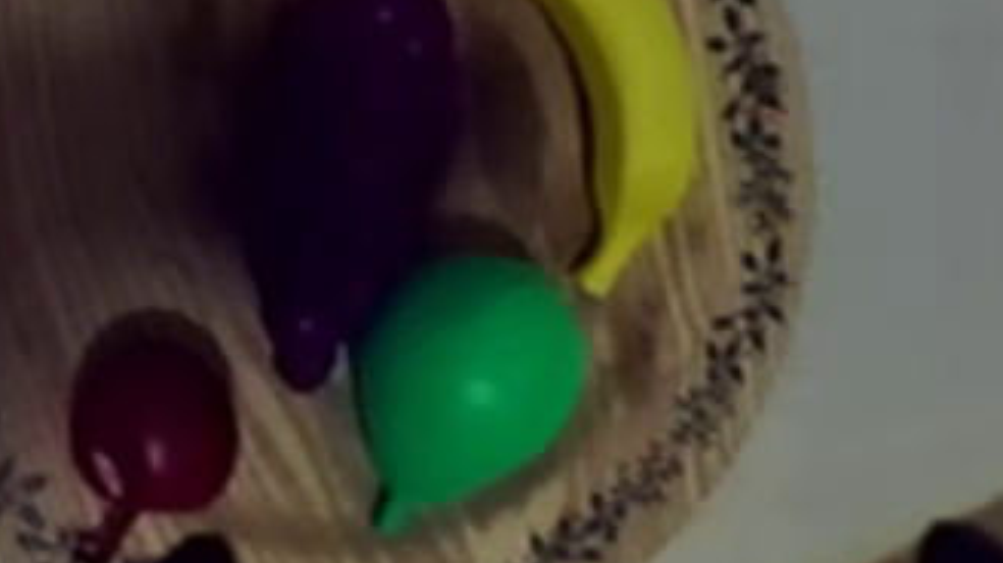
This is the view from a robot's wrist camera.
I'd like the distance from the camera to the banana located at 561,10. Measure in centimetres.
Roughly 33.7 cm

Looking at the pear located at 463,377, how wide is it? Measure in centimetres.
Roughly 6.3 cm

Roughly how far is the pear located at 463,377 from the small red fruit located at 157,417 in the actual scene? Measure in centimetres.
Roughly 7.9 cm

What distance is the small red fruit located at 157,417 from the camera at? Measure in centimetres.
Roughly 27.9 cm

